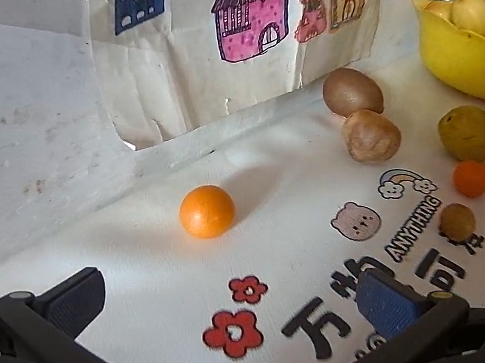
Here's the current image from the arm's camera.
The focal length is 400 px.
Measured across, the small orange at (207, 211) comes to 4 cm.
The vector from the yellow-green fruit at (471, 134) to the small orange at (207, 211) has a length of 25 cm.
Out of the yellow bowl at (474, 64) and the yellow-green fruit at (471, 134), closest to the camera is the yellow-green fruit.
From the viewpoint of this photo, the small orange at (207, 211) is 24 cm away.
